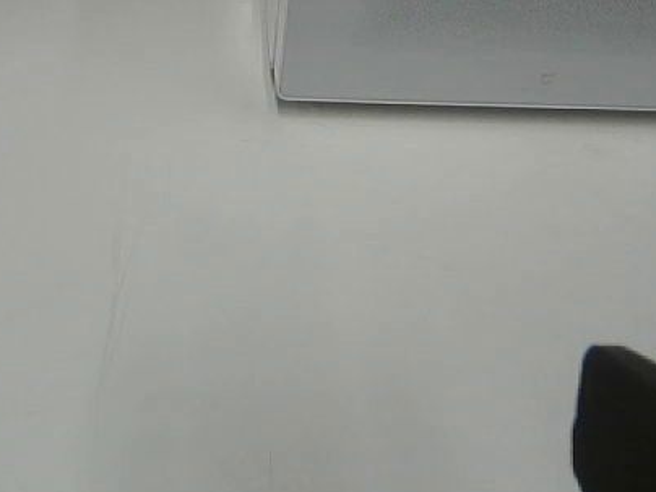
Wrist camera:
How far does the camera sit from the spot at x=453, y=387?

42.7 centimeters

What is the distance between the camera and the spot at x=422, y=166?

52.8 centimeters

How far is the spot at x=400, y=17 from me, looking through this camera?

49.3 centimeters

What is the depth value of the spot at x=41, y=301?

42.4 centimeters

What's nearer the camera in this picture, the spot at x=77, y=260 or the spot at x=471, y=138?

the spot at x=77, y=260

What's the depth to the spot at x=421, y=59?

51.8 centimeters

